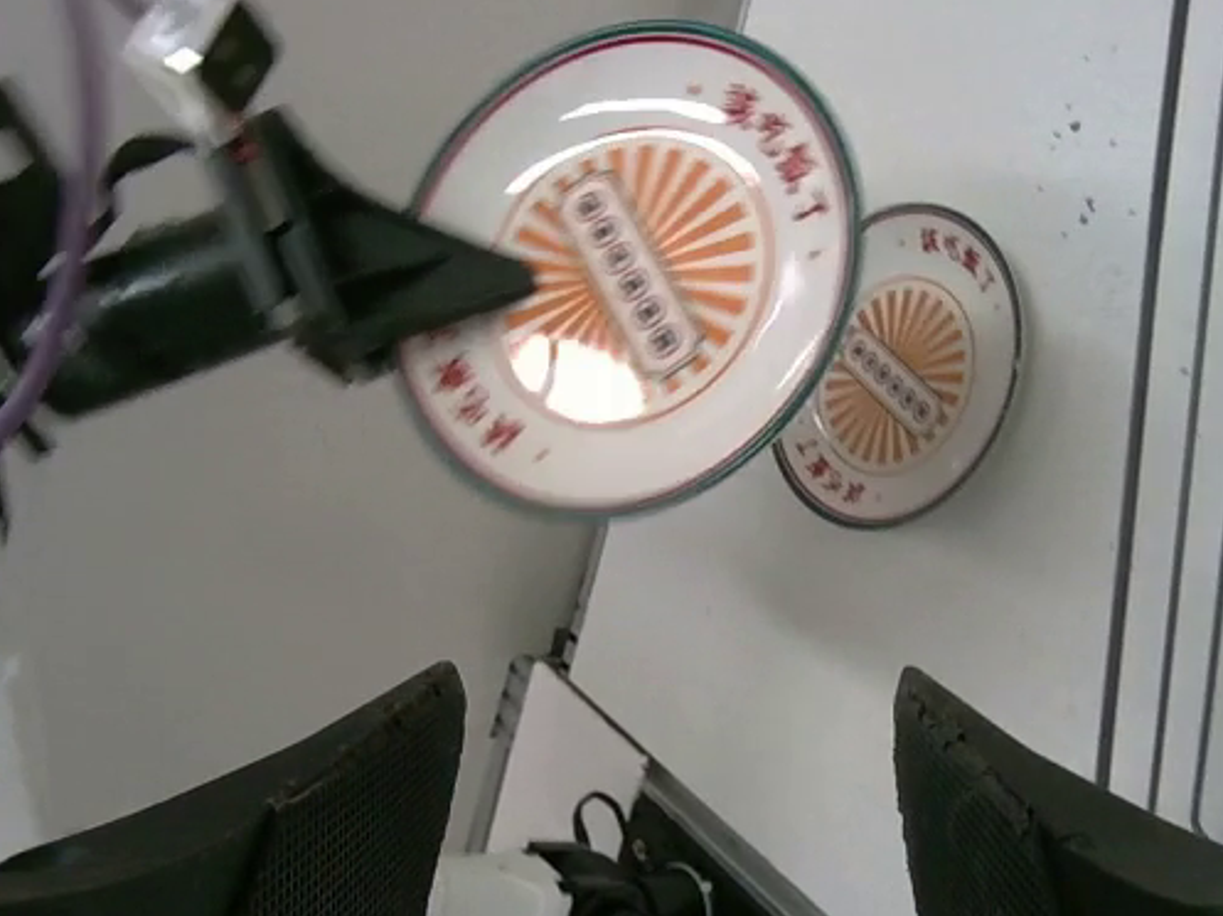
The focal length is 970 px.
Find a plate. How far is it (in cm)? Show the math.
Location: (670, 183)
Edge pixels: (607, 513), (661, 26)
Apparent size = √((661 − 607)² + (513 − 26)²) = 490 px
True size ≈ 19.2 cm
Depth = focal length × true size ÷ apparent size = 970 × 19.2 ÷ 490 = 38.0 cm
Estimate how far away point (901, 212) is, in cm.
60.3
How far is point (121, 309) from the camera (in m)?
0.366
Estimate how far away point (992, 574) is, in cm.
55.0
